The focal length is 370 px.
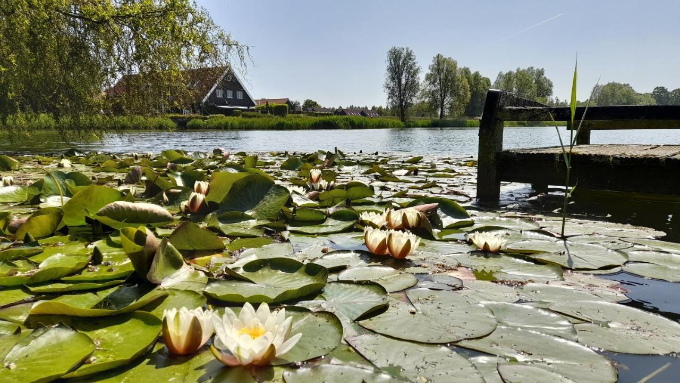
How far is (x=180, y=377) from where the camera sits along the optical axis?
2.15 feet

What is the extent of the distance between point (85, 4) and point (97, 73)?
3.70 feet

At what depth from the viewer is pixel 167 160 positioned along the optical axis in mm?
4039

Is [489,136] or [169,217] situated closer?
[169,217]

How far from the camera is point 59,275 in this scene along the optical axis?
103 cm

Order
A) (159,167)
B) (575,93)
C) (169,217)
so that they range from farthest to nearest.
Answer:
(159,167), (169,217), (575,93)

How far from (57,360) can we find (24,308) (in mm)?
338

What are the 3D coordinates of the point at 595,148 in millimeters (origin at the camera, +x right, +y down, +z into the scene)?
(1944, -326, 2852)

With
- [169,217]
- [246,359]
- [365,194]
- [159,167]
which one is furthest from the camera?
[159,167]

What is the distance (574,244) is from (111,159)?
4390 millimetres

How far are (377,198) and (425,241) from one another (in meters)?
0.75

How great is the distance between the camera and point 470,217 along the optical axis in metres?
1.97

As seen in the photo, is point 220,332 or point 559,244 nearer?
point 220,332

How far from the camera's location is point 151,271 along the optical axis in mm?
1012

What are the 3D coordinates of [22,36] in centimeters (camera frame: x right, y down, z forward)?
(-424, -206, 500)

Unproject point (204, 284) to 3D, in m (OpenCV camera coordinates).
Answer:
(-0.38, 0.26, 1.05)

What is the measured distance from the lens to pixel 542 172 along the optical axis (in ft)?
7.71

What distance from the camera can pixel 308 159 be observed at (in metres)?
4.51

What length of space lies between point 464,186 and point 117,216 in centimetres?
252

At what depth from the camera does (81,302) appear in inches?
36.9

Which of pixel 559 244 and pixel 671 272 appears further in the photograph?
pixel 559 244

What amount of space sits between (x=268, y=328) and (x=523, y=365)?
48 centimetres

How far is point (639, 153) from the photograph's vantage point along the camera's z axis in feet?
7.39
